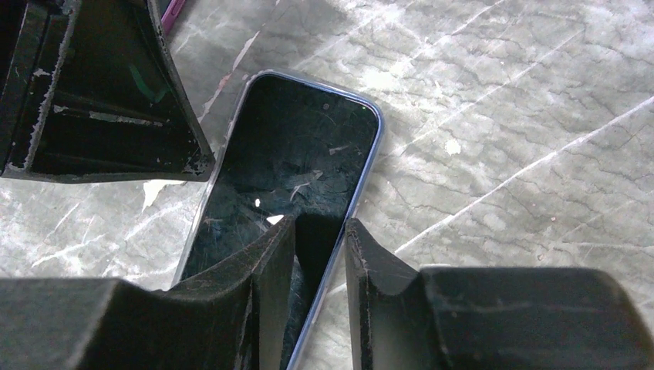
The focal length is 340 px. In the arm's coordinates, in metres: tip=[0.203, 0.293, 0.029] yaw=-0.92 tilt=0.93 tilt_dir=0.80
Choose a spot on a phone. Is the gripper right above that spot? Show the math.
Phone: pixel (307, 127)
Spot straight below the gripper: (323, 224)
Gap right in the picture ≈ -0.008 m
Gap up in the picture ≈ 0.046 m
Picture right, in the arm's axes = (cos(yaw), sin(yaw)) = (cos(-0.92), sin(-0.92)) = (0.606, -0.796)
Picture up, in the arm's axes = (-sin(yaw), cos(yaw)) = (0.796, 0.606)
Move = gap right × picture right + gap up × picture up = -0.008 × (0.606, -0.796) + 0.046 × (0.796, 0.606) = (0.032, 0.034) m
Goal = tip + move = (0.203, 0.293) + (0.032, 0.034) = (0.235, 0.327) m
Distance to move = √(0.032² + 0.034²) = 0.047 m
Lined up (within 0.02 m)? 0.047 ≥ 0.02, so no
